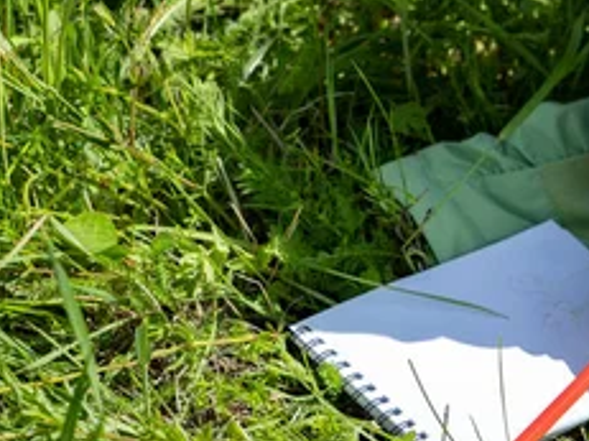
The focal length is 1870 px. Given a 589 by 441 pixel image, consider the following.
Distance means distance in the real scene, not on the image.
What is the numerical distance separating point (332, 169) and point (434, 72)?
261mm

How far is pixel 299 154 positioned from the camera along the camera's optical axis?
272cm

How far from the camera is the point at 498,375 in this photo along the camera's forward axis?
8.13 feet

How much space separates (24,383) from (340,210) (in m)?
0.56

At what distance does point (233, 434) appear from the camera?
228 centimetres

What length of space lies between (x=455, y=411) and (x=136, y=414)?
433 mm

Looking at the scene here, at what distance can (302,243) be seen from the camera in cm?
261

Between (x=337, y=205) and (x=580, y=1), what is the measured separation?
55cm

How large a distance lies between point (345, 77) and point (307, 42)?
8 centimetres

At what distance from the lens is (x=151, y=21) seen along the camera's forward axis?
278 cm

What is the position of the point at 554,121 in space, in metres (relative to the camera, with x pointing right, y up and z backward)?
(0.39, 0.15, -2.81)

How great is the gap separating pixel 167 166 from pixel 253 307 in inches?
10.0

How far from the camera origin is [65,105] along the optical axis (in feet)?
8.32

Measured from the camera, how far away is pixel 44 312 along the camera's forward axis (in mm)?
2383

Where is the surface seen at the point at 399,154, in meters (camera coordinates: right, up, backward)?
(0.15, 0.10, -2.73)

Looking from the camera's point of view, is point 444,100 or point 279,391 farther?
point 444,100

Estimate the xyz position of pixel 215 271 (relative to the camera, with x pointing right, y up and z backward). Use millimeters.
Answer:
(-104, -67, -2501)

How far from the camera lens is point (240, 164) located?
265 centimetres

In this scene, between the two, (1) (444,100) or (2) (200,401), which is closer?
(2) (200,401)

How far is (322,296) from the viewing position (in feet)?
8.36
